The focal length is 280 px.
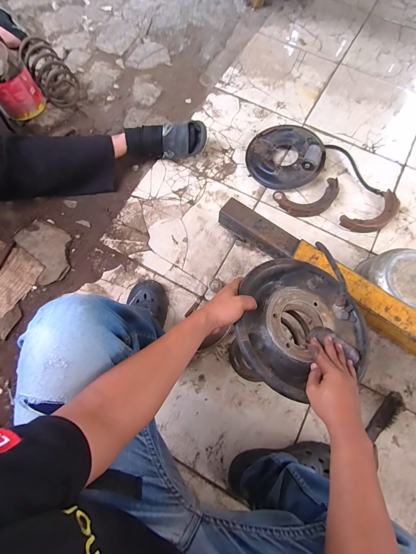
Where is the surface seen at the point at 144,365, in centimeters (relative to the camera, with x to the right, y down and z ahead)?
(-8.5, 11.9, 37.1)

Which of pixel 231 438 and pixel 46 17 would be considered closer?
pixel 231 438

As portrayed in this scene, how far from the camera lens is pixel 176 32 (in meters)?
1.26

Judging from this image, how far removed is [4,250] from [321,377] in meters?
0.94

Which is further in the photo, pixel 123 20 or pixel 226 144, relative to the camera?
pixel 123 20

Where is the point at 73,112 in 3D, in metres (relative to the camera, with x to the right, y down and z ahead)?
(-0.529, -0.645, 1.089)

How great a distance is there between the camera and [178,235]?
0.92m

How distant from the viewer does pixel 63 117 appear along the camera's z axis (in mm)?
1074

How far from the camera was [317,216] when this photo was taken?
3.100 ft

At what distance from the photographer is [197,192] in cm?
97.9

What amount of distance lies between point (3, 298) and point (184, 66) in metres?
1.15

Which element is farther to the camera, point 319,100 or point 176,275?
point 319,100

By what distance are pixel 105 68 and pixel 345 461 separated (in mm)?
1515

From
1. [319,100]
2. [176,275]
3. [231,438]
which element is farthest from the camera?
[319,100]

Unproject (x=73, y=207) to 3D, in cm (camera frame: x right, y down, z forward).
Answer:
(-46.3, -24.2, 95.6)

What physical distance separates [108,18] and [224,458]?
1.83 meters

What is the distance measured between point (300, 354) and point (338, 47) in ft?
4.67

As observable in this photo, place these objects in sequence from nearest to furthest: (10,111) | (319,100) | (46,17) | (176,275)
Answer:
(176,275), (10,111), (319,100), (46,17)

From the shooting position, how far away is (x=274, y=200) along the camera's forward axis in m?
0.96

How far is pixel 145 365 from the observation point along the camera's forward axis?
1.219 ft

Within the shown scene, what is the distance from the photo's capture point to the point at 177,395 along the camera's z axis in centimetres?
74.8

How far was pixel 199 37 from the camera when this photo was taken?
1.24 meters

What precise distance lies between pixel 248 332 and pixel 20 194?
0.91 metres
